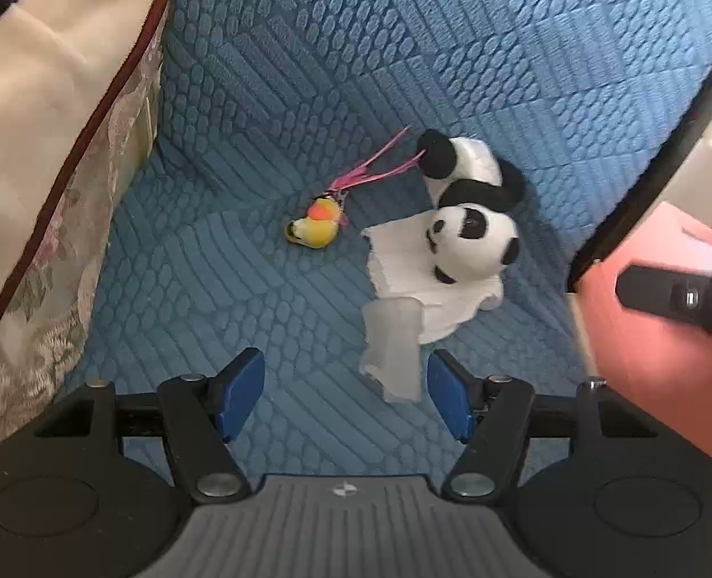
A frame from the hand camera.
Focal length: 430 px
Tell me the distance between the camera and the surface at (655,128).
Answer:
24.0 cm
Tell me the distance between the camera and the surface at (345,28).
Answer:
21.9 cm
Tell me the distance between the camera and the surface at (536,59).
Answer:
22.6 cm
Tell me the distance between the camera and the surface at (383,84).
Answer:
25.1 cm
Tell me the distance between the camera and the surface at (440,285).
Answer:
28.2 cm
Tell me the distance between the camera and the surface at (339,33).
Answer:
22.2 cm
